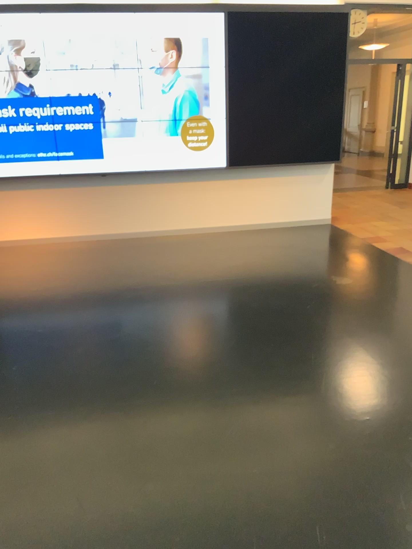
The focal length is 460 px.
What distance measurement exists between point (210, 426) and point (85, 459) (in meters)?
0.62

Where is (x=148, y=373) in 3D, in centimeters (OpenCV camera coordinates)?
(-35, 65, 286)

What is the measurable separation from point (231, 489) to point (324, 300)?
2.25m

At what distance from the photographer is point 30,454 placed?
220 centimetres

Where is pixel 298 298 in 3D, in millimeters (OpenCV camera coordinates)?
(805, 256, 3973)

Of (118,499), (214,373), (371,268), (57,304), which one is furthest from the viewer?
(371,268)

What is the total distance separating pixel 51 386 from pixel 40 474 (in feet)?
2.41

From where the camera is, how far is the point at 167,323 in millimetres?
3543

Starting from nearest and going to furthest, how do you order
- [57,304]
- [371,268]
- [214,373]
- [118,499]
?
[118,499] → [214,373] → [57,304] → [371,268]

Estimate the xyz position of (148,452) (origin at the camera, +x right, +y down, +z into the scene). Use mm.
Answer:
(-271, 876, 2188)

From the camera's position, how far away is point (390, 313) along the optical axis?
12.0ft

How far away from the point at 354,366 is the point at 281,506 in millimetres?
1238

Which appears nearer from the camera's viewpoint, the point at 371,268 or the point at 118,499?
the point at 118,499

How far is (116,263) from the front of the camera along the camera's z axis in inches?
196

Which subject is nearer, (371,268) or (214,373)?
(214,373)

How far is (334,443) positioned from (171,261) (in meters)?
3.06

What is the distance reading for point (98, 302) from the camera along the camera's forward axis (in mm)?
3992

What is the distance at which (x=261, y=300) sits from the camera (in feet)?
12.9

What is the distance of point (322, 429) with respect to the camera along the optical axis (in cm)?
232

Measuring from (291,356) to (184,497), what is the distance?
4.40ft

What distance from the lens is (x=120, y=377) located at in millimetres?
2822

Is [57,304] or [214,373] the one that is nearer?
[214,373]

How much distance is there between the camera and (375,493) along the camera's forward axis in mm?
1922
